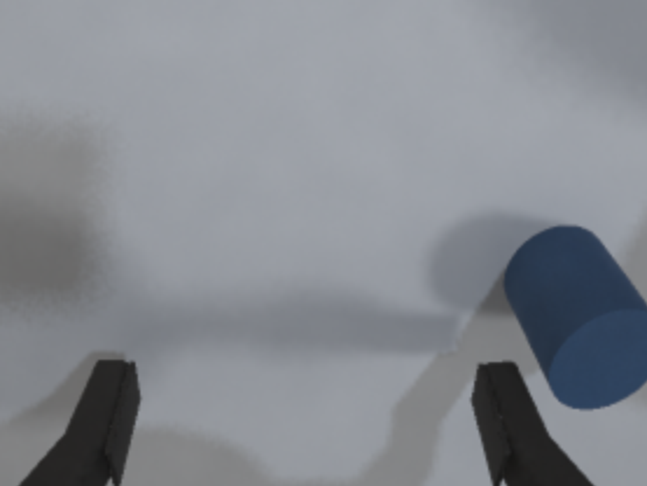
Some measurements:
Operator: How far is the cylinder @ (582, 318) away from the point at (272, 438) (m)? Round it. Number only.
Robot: 0.09
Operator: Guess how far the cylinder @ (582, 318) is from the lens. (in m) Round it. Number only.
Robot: 0.14
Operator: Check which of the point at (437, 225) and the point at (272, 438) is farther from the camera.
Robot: point at (272, 438)
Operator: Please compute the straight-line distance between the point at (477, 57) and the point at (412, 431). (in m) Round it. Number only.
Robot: 0.10
